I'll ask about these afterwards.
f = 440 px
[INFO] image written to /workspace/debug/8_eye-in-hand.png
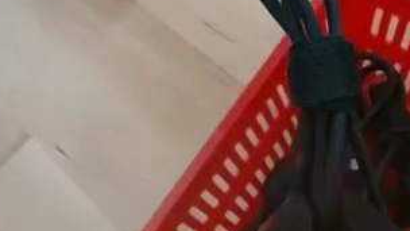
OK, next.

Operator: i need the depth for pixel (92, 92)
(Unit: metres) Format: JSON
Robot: {"value_m": 0.247}
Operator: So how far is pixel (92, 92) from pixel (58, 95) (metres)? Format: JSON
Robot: {"value_m": 0.019}
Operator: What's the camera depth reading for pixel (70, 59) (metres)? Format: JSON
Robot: {"value_m": 0.260}
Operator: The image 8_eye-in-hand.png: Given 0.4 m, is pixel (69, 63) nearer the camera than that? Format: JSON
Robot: {"value": true}
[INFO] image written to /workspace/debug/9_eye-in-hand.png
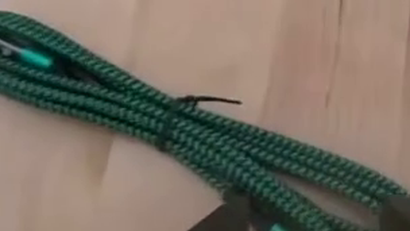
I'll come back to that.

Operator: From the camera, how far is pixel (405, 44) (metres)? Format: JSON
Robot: {"value_m": 0.148}
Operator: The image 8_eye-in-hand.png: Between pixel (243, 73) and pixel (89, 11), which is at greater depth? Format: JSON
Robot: {"value": "pixel (89, 11)"}
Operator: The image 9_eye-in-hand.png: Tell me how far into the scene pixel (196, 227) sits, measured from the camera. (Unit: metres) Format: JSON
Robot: {"value_m": 0.083}
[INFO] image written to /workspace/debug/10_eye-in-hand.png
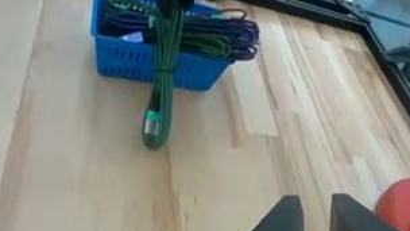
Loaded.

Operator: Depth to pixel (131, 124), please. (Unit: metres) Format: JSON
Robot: {"value_m": 0.460}
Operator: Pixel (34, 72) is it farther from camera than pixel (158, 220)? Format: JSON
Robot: {"value": true}
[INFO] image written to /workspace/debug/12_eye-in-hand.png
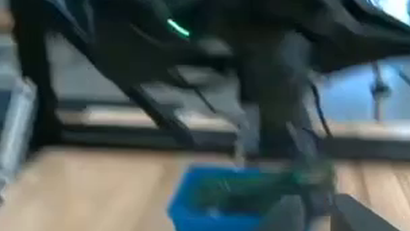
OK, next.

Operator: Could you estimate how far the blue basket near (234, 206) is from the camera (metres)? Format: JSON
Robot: {"value_m": 0.456}
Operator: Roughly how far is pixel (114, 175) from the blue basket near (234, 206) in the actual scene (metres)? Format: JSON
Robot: {"value_m": 0.244}
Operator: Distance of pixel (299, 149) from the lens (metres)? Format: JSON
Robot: {"value_m": 0.667}
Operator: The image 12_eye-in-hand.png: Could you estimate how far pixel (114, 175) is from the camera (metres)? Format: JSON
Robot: {"value_m": 0.643}
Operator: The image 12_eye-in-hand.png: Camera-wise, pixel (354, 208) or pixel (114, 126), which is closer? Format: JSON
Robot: {"value": "pixel (354, 208)"}
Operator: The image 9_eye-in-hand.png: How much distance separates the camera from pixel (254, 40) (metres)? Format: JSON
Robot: {"value_m": 0.156}
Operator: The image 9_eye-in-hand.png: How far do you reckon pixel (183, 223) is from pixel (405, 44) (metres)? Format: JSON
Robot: {"value_m": 0.098}
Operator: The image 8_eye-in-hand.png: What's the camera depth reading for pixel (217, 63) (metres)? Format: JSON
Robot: {"value_m": 0.233}
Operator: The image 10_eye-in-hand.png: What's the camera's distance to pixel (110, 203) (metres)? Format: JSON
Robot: {"value_m": 0.386}
